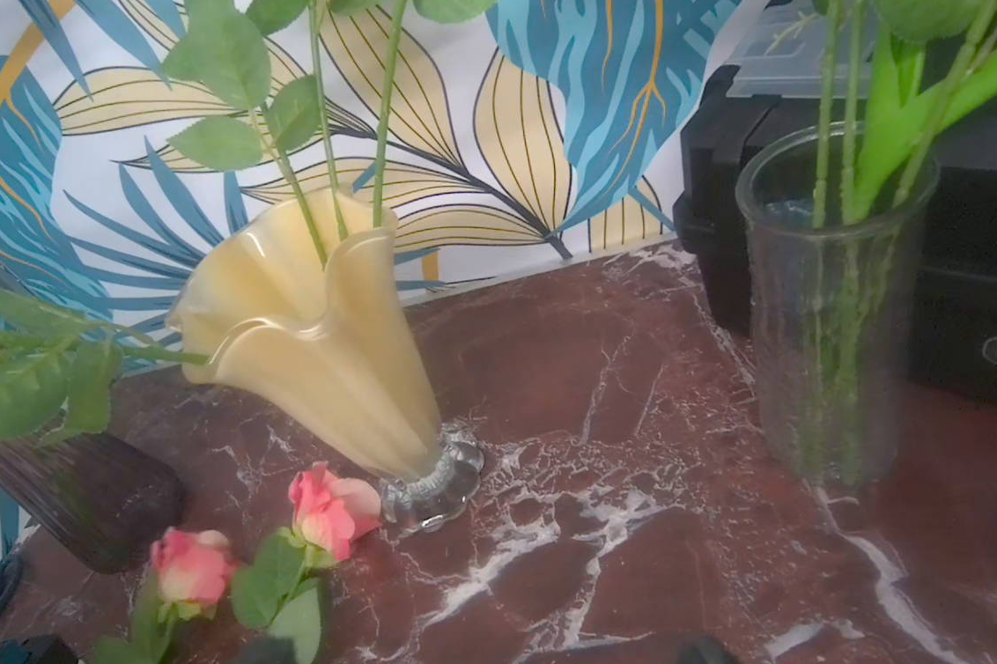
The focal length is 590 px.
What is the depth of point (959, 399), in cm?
37.9
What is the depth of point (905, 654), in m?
0.307
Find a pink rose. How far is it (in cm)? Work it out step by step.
Position in the image: (339, 505)
Edges: (292, 481), (366, 532)
Apparent size = √((366 - 292)² + (532 - 481)²) = 90 px
Real size ≈ 6.7 cm
Depth = focal length × real size / apparent size = 590 × 6.7 / 90 = 43.9 cm
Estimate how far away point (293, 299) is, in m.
0.412
